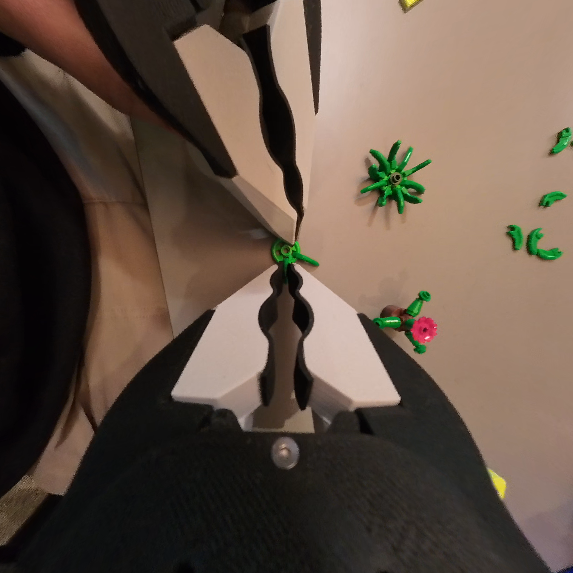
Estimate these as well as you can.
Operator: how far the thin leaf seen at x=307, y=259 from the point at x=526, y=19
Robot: ~21.6 cm
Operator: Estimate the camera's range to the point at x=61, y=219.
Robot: ~15.7 cm
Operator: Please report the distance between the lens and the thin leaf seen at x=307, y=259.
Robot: ~15.5 cm
